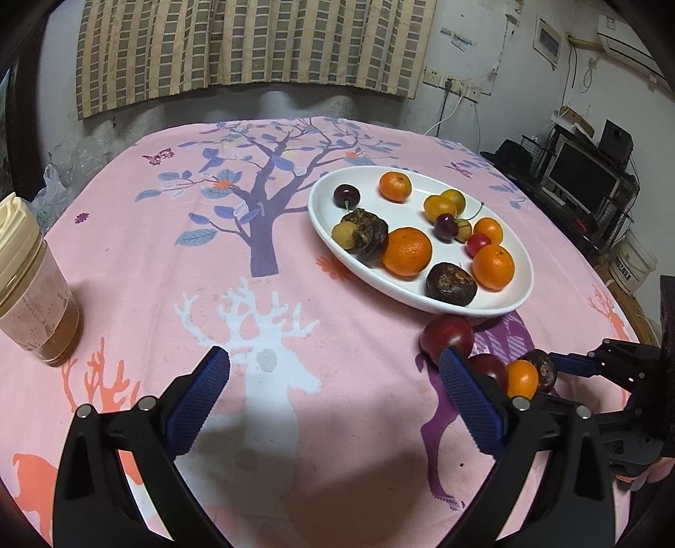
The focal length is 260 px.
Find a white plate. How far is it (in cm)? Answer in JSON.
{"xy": [446, 253], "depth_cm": 25.9}
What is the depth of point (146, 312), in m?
0.161
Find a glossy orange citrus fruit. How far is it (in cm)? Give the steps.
Position in the image: (406, 256)
Opposite edges: (401, 276), (415, 228)
Span in the image = √((415 - 401)² + (276 - 228)²) = 50 px
Real span ≈ 4.2 cm
Depth = focal length × real span / span in the image = 260 × 4.2 / 50 = 21.8 cm
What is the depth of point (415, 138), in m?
0.590
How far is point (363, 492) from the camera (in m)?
0.106
